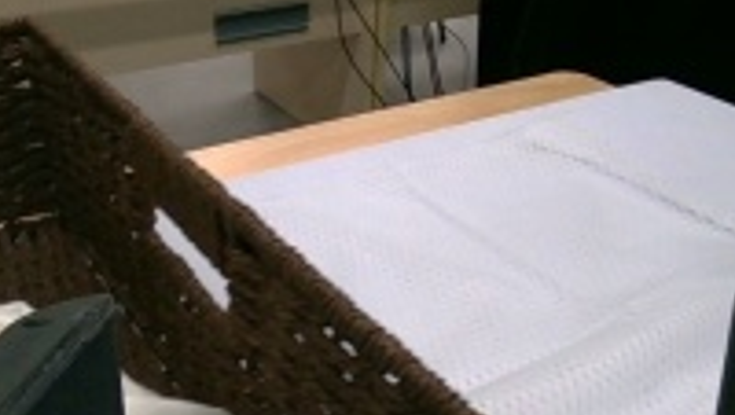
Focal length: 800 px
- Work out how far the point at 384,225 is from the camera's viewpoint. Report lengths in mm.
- Approximately 477mm
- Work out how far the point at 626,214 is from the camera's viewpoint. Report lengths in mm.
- Approximately 501mm
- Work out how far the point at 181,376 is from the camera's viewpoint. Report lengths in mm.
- Approximately 328mm
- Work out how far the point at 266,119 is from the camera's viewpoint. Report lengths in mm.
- Approximately 2150mm
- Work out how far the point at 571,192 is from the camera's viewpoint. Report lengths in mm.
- Approximately 525mm
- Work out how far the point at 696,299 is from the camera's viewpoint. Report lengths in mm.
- Approximately 421mm
